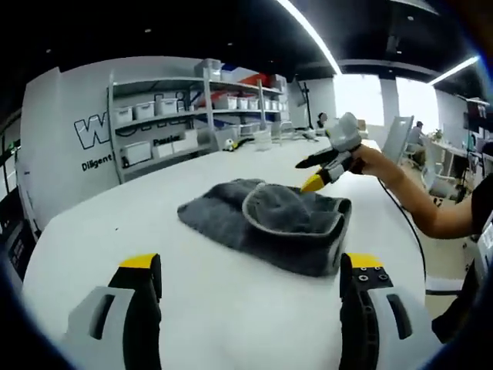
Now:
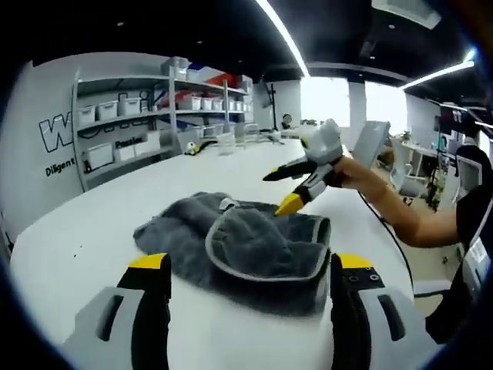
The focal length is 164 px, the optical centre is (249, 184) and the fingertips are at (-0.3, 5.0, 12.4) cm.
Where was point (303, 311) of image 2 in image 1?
[317, 270]
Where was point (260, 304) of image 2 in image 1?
[281, 260]
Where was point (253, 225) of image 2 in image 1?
[282, 196]
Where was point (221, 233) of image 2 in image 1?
[255, 199]
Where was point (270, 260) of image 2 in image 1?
[293, 220]
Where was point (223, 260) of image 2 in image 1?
[255, 219]
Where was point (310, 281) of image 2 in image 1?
[324, 238]
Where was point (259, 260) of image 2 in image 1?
[284, 220]
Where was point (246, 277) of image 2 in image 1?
[272, 232]
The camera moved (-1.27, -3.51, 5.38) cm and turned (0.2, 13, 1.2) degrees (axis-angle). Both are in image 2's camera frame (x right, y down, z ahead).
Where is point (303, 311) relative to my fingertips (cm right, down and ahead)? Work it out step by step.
In image 1: (317, 270)
Lens distortion: too large to triangulate
Depth by eye ≈ 13.6 cm
Right of the camera ≈ 6.1 cm
Down from the camera ≈ 14.4 cm
From the fingertips = (right, down, depth) - fingertips = (6.1, 14.4, 13.6) - (-0.3, 5.0, 12.4) = (6.4, 9.4, 1.2) cm
Between the fingers? no
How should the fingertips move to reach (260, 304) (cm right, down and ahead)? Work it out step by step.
In image 1: (281, 260)
Lens distortion: too large to triangulate
Depth by eye ≈ 15.3 cm
Right of the camera ≈ 1.3 cm
Down from the camera ≈ 14.1 cm
From the fingertips = (right, down, depth) - fingertips = (1.3, 14.1, 15.3) - (-0.3, 5.0, 12.4) = (1.6, 9.1, 2.9) cm
Between the fingers? no
